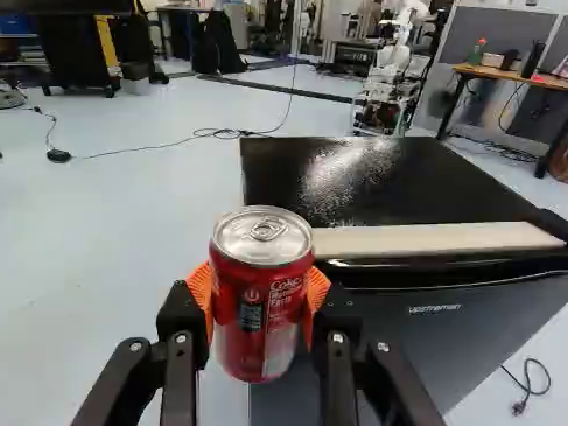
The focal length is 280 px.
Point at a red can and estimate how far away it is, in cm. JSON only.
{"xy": [263, 314], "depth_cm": 16.9}
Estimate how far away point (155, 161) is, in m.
2.28
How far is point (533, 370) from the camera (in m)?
1.04
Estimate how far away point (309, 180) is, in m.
0.49
